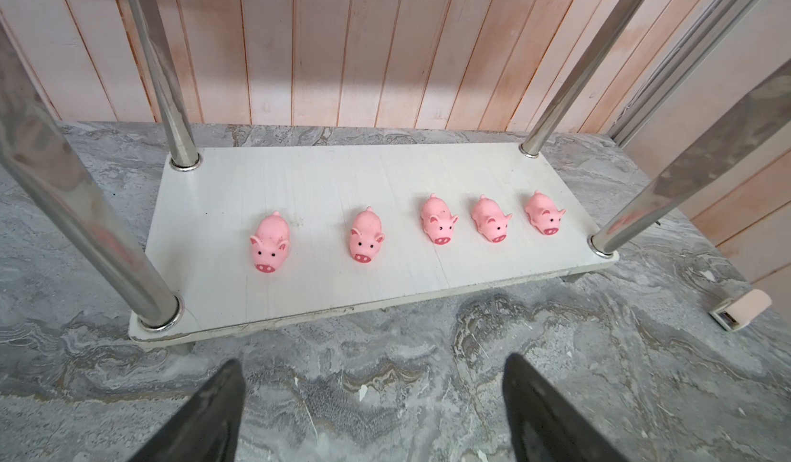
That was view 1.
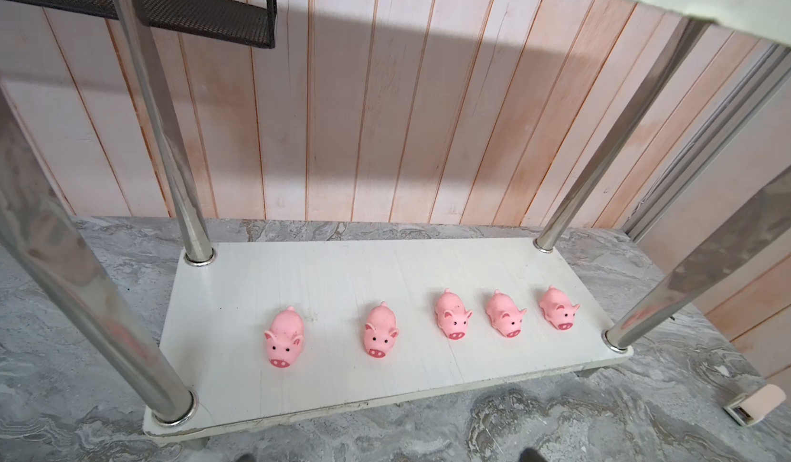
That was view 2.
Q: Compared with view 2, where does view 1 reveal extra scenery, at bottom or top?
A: bottom
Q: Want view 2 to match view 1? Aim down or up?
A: down
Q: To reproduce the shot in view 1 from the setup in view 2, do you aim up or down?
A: down
